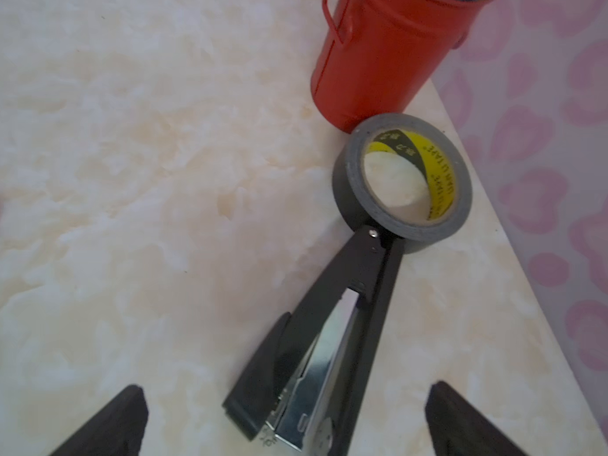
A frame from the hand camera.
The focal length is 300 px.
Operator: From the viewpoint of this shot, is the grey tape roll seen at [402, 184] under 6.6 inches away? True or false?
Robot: false
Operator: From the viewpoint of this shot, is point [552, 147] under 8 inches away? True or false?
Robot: false
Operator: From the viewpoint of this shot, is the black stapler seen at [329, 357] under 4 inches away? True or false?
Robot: false
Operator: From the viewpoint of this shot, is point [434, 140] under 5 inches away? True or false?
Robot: false
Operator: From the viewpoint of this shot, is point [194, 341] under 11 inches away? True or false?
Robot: true
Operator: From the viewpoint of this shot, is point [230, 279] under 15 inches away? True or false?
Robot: true
